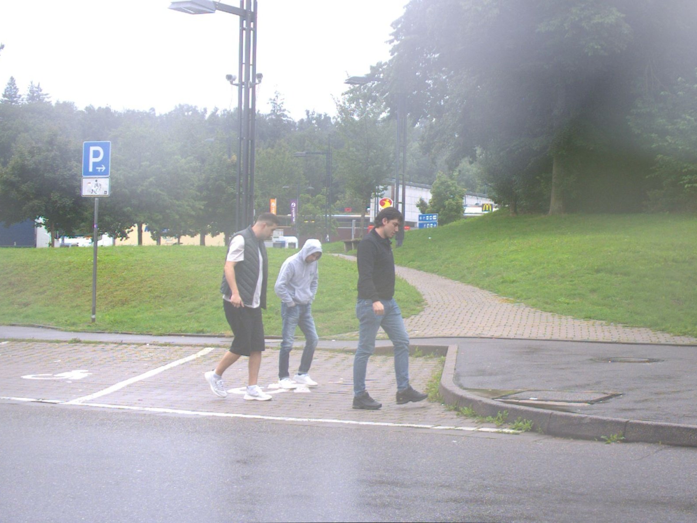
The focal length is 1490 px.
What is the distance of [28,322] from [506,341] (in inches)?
378

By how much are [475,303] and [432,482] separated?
16596 mm

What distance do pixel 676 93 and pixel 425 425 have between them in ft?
101

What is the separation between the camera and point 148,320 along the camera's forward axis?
2547 cm

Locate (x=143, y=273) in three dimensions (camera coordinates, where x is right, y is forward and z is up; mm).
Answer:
(-4043, 29434, -242)

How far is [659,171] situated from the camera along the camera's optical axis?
47.8 m

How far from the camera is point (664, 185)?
1888 inches

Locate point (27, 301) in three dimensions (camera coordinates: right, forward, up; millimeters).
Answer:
(-6292, 29341, -788)

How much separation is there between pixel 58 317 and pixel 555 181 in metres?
26.3

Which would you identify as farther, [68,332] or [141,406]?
[68,332]

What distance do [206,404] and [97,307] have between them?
45.8ft

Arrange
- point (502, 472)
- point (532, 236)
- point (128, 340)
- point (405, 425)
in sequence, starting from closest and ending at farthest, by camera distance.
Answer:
point (502, 472)
point (405, 425)
point (128, 340)
point (532, 236)

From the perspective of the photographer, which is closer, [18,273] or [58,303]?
[58,303]

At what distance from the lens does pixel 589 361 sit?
55.5 ft

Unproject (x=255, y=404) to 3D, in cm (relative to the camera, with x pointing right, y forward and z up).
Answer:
(-90, 1443, -137)

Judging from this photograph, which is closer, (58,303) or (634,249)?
(58,303)

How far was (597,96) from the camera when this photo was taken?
4738 centimetres

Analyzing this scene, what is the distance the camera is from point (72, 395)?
50.9 ft

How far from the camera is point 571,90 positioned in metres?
46.2

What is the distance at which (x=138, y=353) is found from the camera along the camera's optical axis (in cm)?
2064

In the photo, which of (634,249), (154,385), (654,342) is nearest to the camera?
(154,385)

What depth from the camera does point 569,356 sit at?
57.7 feet

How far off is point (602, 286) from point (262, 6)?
8661mm
